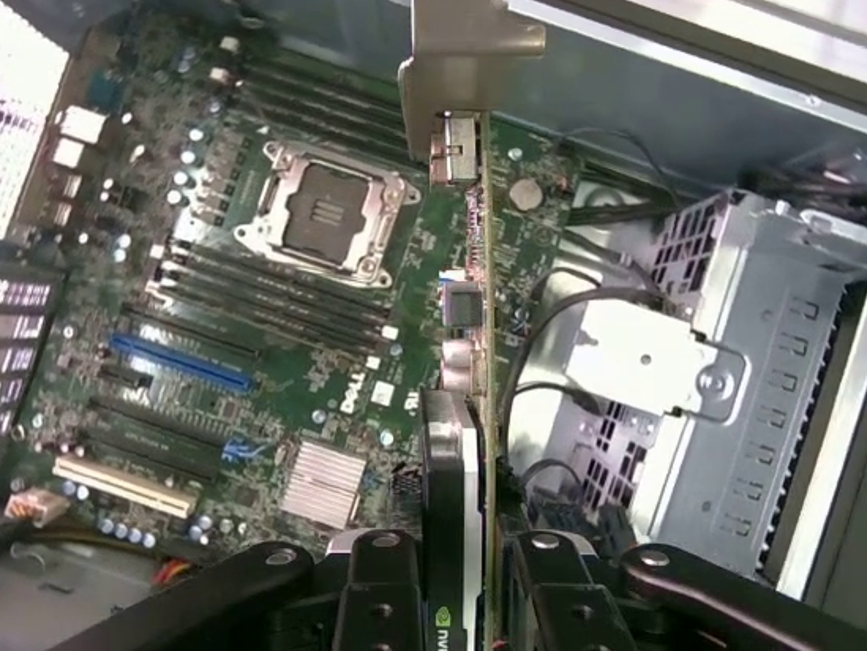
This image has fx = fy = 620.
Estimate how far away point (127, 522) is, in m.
0.380
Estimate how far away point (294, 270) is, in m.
0.385
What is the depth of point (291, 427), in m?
0.384
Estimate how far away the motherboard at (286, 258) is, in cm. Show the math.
Physical size ≈ 30.8 cm
Opposite edges: (211, 549), (336, 68)
Size in the image = √((336 - 211)² + (549 - 68)²) = 497 px
Depth = focal length × physical size / size in the image = 620 × 30.8 / 497 = 38.4 cm
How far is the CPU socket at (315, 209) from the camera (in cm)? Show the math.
Physical size ≈ 8.3 cm
Opposite edges: (263, 192), (390, 235)
Size in the image = √((390 - 263)² + (235 - 192)²) = 134 px
Depth = focal length × physical size / size in the image = 620 × 8.3 / 134 = 38.4 cm
